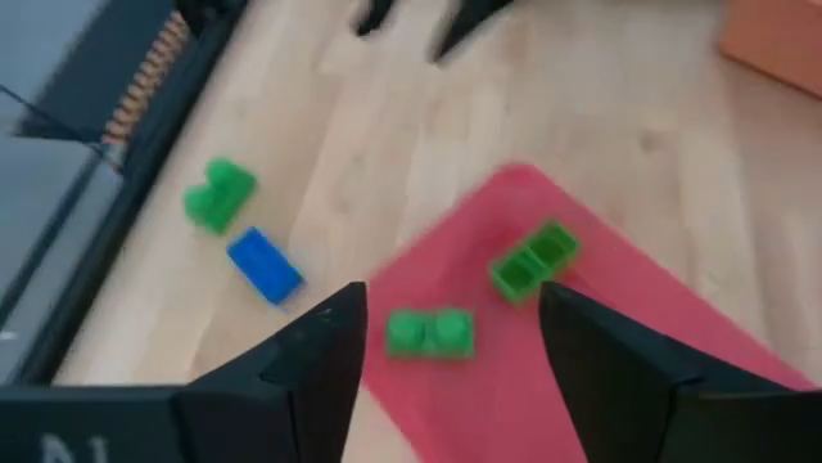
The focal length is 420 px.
How far is the green block from me, looking through this camera, in metres?
Answer: 0.29 meters
What is the real-world size of the green block at its longest, in metres?
Answer: 0.06 meters
How much is the width of the green block, in metres?
Answer: 0.03 meters
